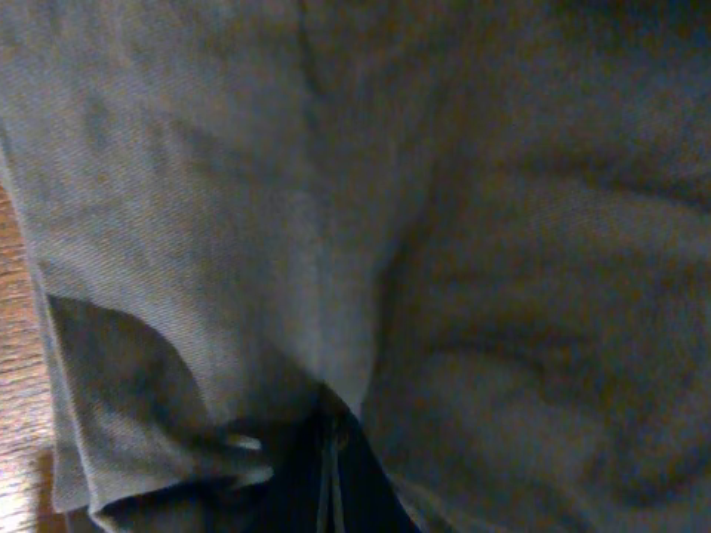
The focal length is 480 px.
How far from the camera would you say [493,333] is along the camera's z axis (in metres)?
0.104

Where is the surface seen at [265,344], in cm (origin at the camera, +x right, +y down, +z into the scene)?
(-1.8, 1.6, 9.8)

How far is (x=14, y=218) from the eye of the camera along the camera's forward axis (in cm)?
8.6

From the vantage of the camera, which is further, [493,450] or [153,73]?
[493,450]

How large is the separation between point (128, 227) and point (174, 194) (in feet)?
0.035

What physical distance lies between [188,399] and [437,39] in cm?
8.6

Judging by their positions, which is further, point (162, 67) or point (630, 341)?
point (630, 341)

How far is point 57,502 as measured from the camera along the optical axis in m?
0.099

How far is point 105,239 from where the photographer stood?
89mm

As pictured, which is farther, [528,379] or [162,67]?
[528,379]

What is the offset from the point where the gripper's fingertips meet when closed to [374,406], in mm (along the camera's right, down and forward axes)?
(9, -4, 10)

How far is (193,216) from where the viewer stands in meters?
0.092

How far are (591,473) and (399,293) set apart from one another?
2.49 inches

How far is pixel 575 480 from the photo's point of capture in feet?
0.368

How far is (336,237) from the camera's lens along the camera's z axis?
0.318 feet

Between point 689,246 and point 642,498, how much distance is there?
60 millimetres

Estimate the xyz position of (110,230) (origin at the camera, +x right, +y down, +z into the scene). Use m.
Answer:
(-0.046, -0.007, 0.088)

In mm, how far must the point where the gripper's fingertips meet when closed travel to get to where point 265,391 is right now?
17

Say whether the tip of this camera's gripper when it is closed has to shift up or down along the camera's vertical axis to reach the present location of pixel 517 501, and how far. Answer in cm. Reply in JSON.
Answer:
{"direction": "down", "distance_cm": 2.0}

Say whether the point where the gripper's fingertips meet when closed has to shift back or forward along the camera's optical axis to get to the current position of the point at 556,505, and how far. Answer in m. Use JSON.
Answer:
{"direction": "forward", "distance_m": 0.018}

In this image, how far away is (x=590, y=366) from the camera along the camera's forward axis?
0.355ft

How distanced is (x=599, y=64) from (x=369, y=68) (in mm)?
46

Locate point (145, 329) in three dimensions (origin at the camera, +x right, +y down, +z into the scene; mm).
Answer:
(-42, 13, 94)

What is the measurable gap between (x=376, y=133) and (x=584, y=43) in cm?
4.3

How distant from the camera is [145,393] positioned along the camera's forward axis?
0.096m
